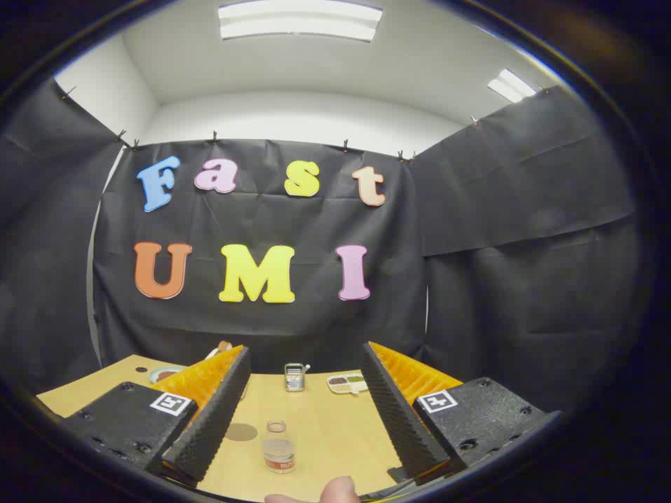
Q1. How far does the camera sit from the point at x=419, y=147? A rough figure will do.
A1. 65 in

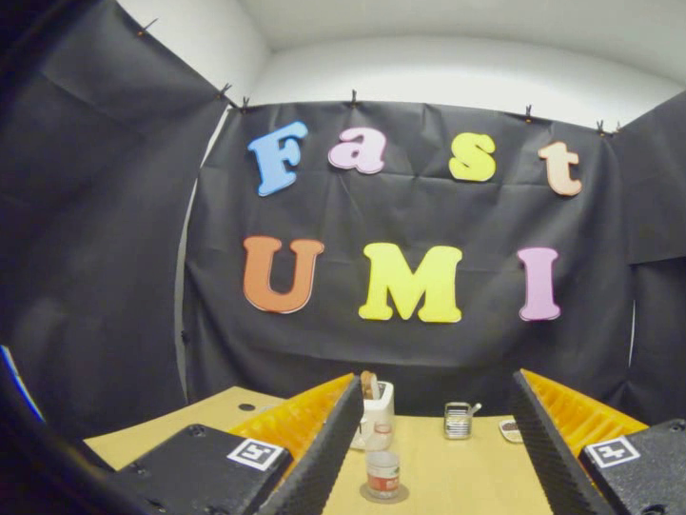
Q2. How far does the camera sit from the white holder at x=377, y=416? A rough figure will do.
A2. 25 in

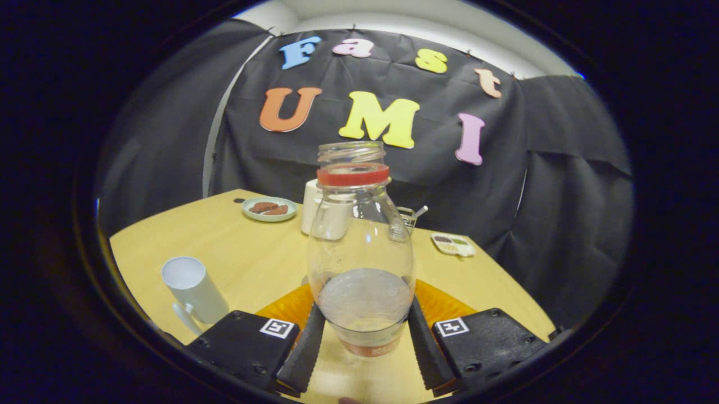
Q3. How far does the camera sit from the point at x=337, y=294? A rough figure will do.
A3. 3 in

